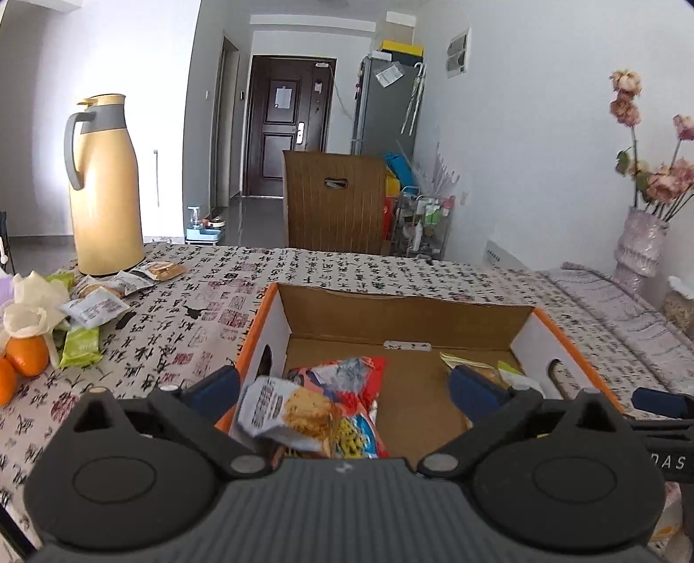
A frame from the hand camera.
Prompt: Give the pixel coordinates of the yellow thermos.
Response: (106, 188)

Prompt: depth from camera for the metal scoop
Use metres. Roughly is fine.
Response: I can't tell, because I don't see any metal scoop.

Prompt: Find the table. Give the pixel, then the depth in metres.
Response: (348, 263), 0.6 meters

